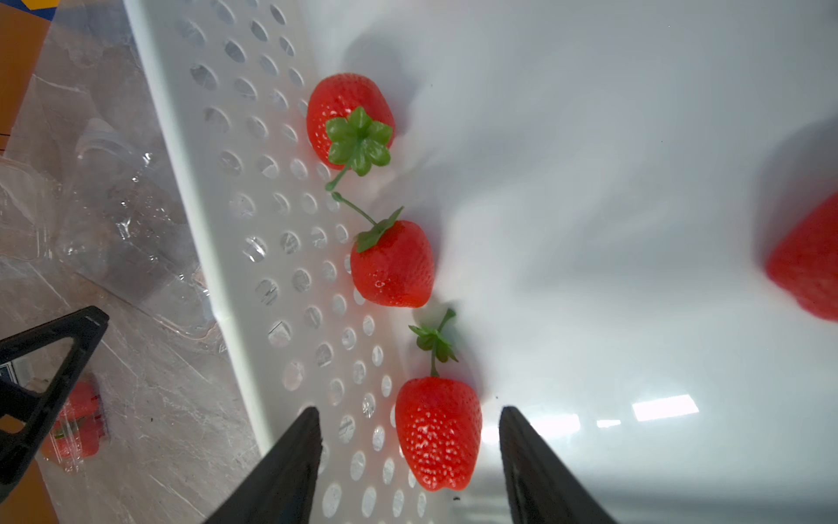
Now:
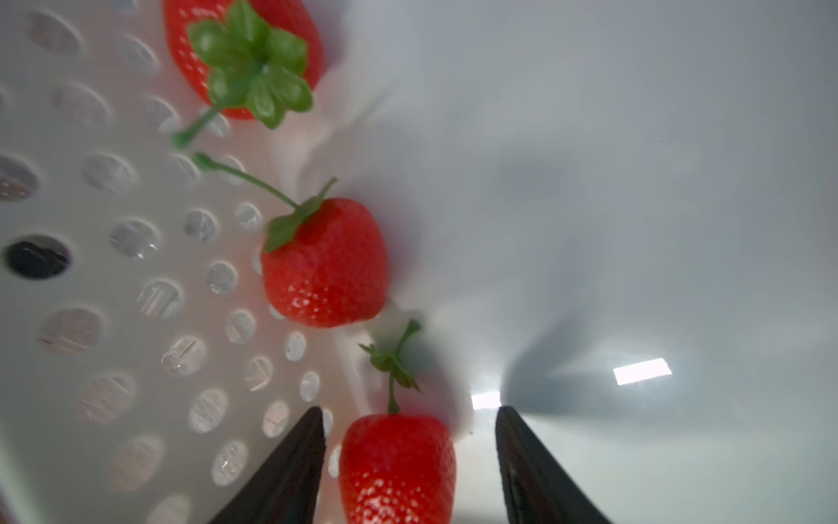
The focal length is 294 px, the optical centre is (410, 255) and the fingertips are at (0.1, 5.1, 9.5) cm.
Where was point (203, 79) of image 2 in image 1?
[327, 148]
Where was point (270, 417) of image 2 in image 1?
[356, 370]
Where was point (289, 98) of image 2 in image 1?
[375, 157]
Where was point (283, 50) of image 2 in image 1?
[377, 132]
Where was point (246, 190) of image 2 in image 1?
[339, 215]
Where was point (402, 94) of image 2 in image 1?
[449, 149]
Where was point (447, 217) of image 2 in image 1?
[477, 233]
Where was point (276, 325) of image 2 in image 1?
[356, 306]
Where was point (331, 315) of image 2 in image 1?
[396, 298]
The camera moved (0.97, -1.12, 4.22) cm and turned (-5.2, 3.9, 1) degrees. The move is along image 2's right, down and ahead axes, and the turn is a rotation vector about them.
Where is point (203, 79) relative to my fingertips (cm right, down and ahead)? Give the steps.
Match in image 1: (327, 148)
Lens distortion: small
With the camera's turn undone = (327, 148) rotated by (5.2, -3.9, -1) degrees = (299, 116)
Shift in x = 299 - 203 = 96 px
Pixels from centre = 299 - 410 = -111 px
Depth = (focal length * move right - pixels from centre * move ahead) / shift = (294 * 0.97 - (-111) * 4.22) / 96 = (285.18 - (-468.42)) / 96 = 753.6 / 96 = 7.9 cm
Right of the camera ~ -5.5 cm
Down from the camera ~ -4.4 cm
Offset = (right, down, depth) - fingertips = (-5.5, -4.4, 7.9) - (0.1, 5.1, 9.5) = (-5.6, -9.5, -1.6) cm
Is that point where the fingertips would close? no
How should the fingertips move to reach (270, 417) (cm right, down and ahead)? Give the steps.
Match in image 1: (356, 370)
Lens distortion: small
With the camera's turn undone = (356, 370) rotated by (5.2, -3.9, -1) degrees = (339, 343)
Shift in y = 343 - 417 = -74 px
Pixels from centre = 343 - 255 = 88 px
Depth = (focal length * move down - pixels from centre * move ahead) / shift = (294 * (-1.12) - 88 * 4.22) / (-74) = (-329.28 - 371.36) / (-74) = -700.64 / (-74) = 9.5 cm
Right of the camera ~ -4.5 cm
Down from the camera ~ 4.9 cm
Offset = (right, down, depth) - fingertips = (-4.5, 4.9, 9.5) - (0.1, 5.1, 9.5) = (-4.6, -0.2, 0.0) cm
Is that point where the fingertips would close? maybe
